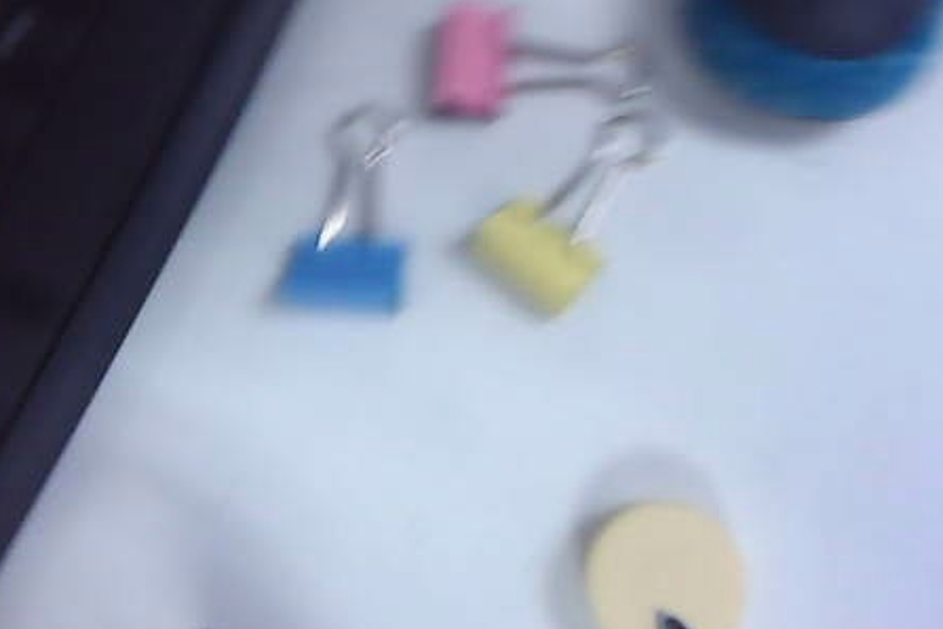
(1) If someone slid the pink clip located at [467, 83] over to the blue clip located at [340, 269], would it travel up or down in the frame?
Solution: Down
(2) Is the measured width of the pink clip located at [467, 83] above 4 centimetres? Answer yes or no.
Solution: No
